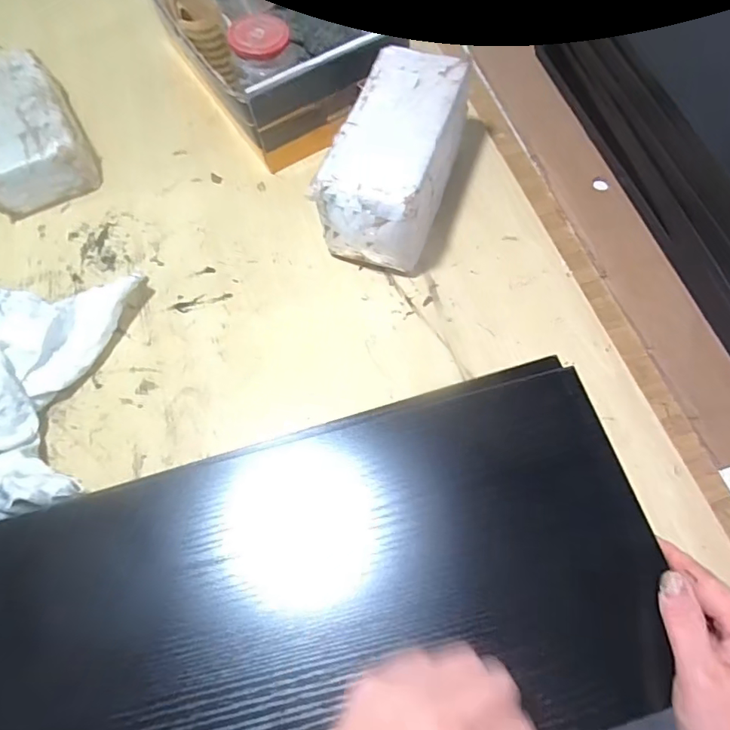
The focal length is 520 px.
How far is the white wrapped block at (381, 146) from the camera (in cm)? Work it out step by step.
Opposite edges: (423, 51), (353, 260)
Physical size ≈ 23.2 cm
Size in pixels = √((423 − 353)² + (260 − 51)²) = 220 px
Depth = focal length × physical size ÷ size in pixels = 520 × 23.2 ÷ 220 = 54.8 cm
